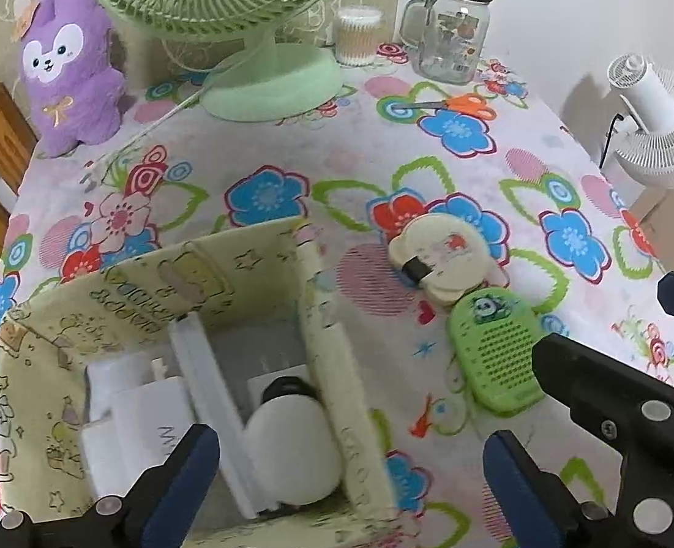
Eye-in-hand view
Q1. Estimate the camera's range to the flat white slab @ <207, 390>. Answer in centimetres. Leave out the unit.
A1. 18.6

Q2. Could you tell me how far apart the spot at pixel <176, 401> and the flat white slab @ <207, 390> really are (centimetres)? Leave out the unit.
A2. 1.9

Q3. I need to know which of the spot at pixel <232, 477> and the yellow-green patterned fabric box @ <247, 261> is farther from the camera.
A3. yellow-green patterned fabric box @ <247, 261>

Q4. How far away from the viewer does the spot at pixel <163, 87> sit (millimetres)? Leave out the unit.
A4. 437

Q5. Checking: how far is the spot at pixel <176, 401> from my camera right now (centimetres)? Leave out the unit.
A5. 17.5

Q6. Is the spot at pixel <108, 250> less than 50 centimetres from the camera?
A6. yes

